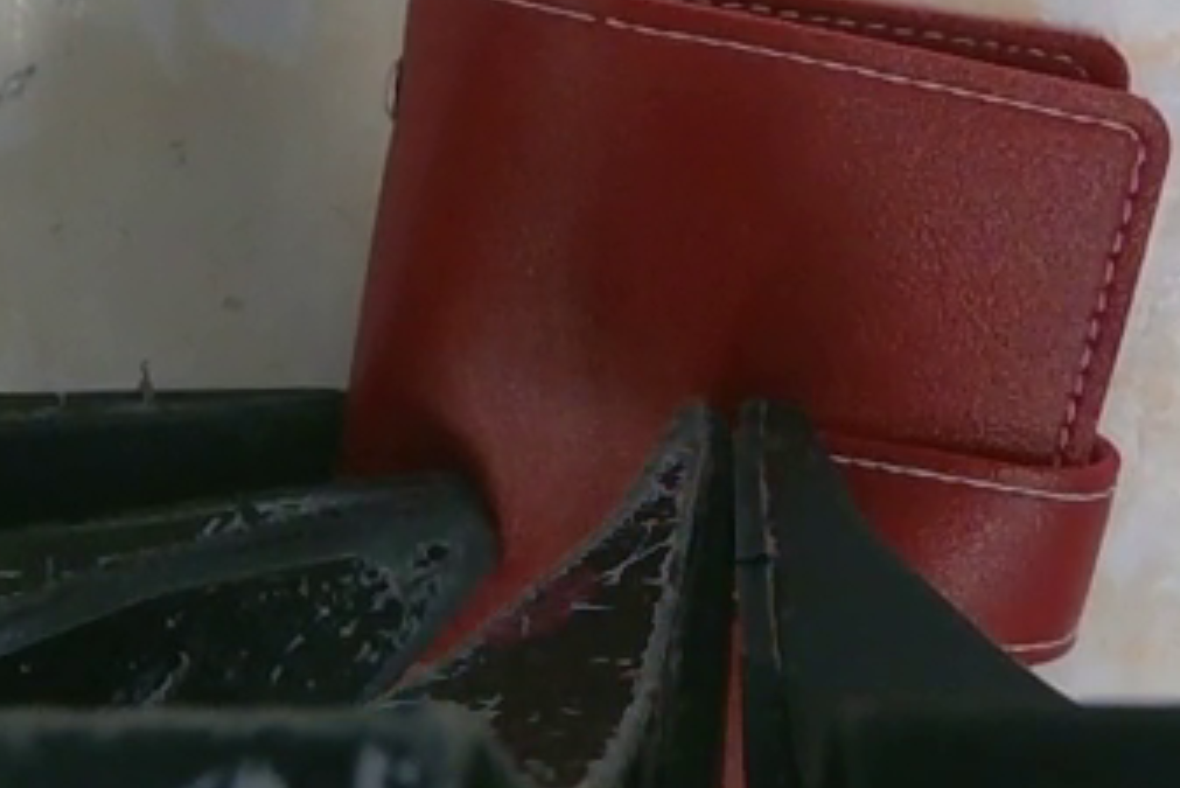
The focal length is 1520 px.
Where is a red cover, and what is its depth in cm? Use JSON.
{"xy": [747, 190], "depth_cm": 14.7}
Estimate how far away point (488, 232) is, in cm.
15.1
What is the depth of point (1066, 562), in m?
0.156
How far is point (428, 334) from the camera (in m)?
0.154
